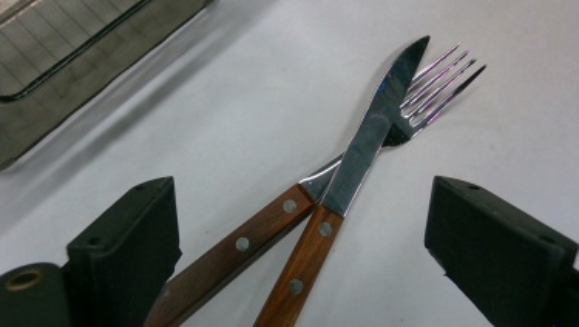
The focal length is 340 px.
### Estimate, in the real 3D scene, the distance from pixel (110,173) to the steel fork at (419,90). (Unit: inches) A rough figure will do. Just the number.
6

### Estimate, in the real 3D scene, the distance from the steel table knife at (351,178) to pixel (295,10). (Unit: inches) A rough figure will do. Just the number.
4

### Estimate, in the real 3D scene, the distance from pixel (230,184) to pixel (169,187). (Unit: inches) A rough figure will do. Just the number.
3

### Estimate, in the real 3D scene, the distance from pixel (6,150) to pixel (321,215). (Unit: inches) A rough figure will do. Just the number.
6

